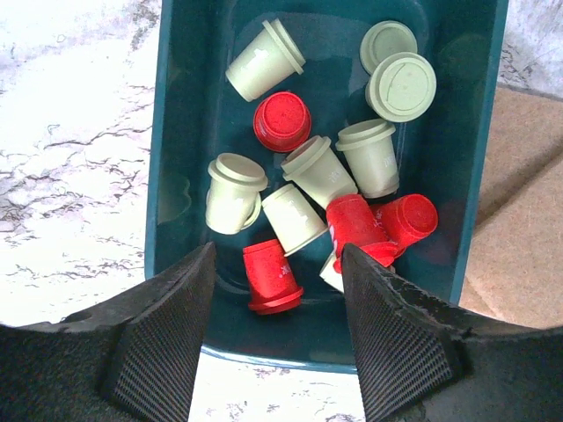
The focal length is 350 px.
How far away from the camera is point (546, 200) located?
21.3cm

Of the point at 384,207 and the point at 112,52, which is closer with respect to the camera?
the point at 384,207

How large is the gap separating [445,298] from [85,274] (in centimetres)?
23.8

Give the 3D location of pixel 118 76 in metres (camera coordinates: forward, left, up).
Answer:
(0.233, 0.112, 0.093)

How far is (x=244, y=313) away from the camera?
222mm

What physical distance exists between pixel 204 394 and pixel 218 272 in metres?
0.10

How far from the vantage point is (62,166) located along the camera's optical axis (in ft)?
0.79

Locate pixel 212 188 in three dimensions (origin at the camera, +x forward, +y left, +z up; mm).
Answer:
(205, 42, 15)

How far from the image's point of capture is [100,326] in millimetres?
64

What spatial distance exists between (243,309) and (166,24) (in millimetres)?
168

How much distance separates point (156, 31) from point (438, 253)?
227mm

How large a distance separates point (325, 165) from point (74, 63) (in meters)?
0.18

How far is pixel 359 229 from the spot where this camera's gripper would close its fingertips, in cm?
6.2

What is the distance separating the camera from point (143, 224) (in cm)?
24.3

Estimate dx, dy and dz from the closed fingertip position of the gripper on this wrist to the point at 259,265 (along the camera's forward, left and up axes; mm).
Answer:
(64, 9, -14)

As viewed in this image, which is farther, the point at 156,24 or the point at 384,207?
the point at 156,24

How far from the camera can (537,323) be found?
0.22m

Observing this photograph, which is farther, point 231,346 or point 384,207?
point 384,207

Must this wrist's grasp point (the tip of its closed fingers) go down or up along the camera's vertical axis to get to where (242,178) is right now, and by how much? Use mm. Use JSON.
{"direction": "up", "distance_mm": 38}

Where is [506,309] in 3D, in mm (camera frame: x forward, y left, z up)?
(218, -142, -61)

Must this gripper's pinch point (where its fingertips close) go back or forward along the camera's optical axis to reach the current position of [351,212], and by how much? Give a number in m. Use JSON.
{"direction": "forward", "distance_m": 0.046}

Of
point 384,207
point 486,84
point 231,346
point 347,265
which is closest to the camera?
point 347,265

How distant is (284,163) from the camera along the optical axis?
0.21 meters

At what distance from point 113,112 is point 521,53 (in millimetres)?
276

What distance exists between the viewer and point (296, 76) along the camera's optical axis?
0.23 m

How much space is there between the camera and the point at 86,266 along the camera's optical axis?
24.7 cm

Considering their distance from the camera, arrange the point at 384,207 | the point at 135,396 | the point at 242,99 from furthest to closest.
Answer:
the point at 242,99
the point at 384,207
the point at 135,396
